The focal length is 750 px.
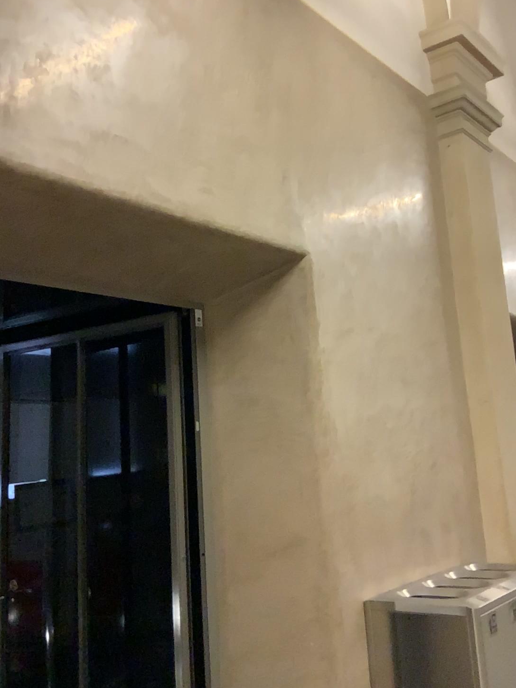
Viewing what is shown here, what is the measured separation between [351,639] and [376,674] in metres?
0.21

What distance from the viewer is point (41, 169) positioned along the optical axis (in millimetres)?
2590

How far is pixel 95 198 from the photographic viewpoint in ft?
9.17

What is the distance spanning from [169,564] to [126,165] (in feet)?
6.67

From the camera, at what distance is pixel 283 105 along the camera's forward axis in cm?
387

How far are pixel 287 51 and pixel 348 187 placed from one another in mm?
819

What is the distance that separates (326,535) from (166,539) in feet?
2.73

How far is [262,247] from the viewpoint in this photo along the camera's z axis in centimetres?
363

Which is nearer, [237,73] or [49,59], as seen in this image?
[49,59]

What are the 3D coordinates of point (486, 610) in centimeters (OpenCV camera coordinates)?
(107, 124, 356)

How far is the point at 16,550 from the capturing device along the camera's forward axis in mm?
4567

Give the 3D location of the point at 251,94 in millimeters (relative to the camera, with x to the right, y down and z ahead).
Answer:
(-31, -1228, 3658)

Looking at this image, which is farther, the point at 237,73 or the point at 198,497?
the point at 198,497

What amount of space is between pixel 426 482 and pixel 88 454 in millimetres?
1989

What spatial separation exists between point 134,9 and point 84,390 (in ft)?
6.96

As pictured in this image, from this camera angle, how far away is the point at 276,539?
3.74m

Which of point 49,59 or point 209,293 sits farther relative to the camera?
point 209,293

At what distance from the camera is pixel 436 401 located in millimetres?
4844

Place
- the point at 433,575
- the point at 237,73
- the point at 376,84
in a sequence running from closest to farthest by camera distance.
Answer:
1. the point at 237,73
2. the point at 433,575
3. the point at 376,84

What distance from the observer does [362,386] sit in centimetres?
408

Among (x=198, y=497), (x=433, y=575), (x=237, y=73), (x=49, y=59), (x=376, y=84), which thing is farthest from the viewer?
(x=376, y=84)

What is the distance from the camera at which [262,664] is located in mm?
3689

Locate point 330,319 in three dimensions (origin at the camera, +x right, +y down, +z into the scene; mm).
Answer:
(376, -130, 3919)
